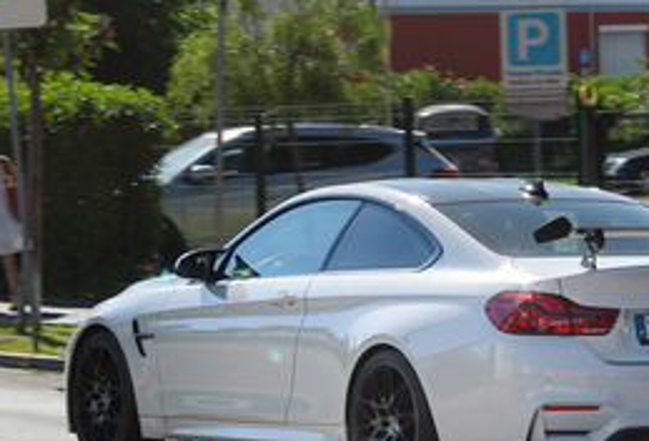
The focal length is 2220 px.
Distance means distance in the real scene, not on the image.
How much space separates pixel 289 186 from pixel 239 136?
39.9 inches

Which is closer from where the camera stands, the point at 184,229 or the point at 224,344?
the point at 224,344

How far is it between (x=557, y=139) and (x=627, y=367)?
1046cm

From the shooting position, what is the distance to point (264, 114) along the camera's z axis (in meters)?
23.7

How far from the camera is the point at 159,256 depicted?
24.6m

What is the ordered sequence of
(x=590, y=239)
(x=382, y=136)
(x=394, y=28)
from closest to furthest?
1. (x=590, y=239)
2. (x=382, y=136)
3. (x=394, y=28)

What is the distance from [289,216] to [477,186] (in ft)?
3.53

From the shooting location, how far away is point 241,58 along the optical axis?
40.5 meters

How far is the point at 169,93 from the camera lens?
37.7 m

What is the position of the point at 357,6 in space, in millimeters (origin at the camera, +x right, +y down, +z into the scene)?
(638, -4187, 43452)

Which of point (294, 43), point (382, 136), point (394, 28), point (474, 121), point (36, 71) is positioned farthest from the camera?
point (394, 28)

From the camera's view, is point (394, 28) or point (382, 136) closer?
point (382, 136)

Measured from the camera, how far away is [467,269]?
31.4ft

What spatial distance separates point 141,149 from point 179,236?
119 cm

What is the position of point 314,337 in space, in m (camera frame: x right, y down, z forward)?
(-0.05, 0.54, 10.22)

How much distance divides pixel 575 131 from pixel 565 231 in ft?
31.8

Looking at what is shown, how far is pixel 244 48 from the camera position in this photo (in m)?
40.7

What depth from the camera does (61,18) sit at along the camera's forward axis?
69.2 ft

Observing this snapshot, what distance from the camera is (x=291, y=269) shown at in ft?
35.1

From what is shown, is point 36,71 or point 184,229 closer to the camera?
point 36,71

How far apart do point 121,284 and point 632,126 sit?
7558 mm

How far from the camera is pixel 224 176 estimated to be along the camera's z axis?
2439cm

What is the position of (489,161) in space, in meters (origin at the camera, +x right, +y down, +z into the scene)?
(1.57, -0.56, 21.08)
